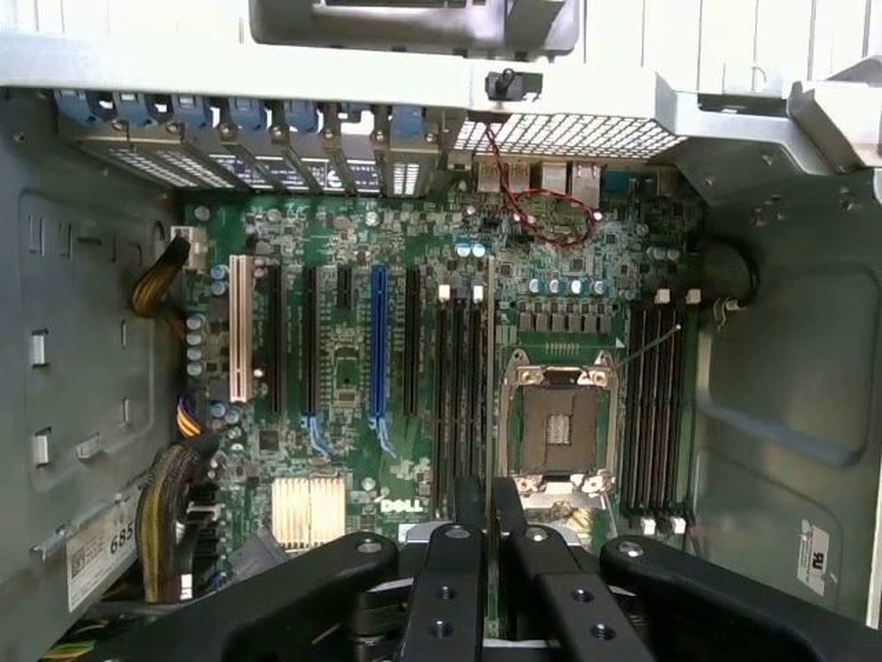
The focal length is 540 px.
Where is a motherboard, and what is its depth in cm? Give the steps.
Position in the image: (387, 350)
Opposite edges: (187, 383), (690, 354)
Apparent size = sqrt((690 - 187)^2 + (383 - 354)^2) = 504 px
Actual size: about 31.9 cm
Distance = focal length * actual size / apparent size = 540 * 31.9 / 504 = 34.2 cm
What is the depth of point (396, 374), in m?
0.338
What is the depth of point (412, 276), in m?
0.334
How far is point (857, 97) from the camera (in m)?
0.198
